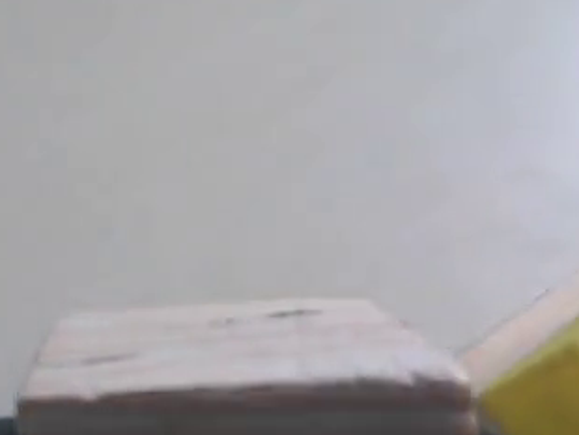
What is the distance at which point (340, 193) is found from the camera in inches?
16.41

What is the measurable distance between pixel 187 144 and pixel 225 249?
5.2 centimetres

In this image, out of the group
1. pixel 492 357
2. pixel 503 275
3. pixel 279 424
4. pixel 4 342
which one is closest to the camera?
pixel 279 424

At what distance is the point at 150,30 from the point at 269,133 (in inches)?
2.93

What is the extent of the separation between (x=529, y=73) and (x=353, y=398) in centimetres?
40.5

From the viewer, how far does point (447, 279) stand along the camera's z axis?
41.3 cm

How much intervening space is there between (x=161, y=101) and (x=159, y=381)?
32.5 cm

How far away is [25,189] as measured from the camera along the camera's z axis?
14.84 inches

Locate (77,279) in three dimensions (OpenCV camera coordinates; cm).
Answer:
(-8.5, 2.5, 36.6)

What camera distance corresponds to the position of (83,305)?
1.187 ft

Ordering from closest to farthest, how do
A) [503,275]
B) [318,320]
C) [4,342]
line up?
1. [318,320]
2. [4,342]
3. [503,275]

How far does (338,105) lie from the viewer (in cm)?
43.8

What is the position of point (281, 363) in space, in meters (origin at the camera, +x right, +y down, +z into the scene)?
(-0.001, 0.017, 0.106)

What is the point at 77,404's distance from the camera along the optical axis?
9.5 cm

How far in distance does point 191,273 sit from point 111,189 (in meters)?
0.050

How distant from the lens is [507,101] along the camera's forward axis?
0.466 meters

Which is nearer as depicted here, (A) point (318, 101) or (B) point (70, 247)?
(B) point (70, 247)

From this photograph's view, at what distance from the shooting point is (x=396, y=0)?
0.476 metres

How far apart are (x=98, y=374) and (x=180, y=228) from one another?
28.7 cm

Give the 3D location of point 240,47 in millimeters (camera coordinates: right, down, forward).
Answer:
(-24, -80, 438)

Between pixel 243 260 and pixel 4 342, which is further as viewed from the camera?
pixel 243 260

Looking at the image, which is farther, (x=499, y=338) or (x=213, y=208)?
(x=213, y=208)

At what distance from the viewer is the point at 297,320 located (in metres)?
0.130
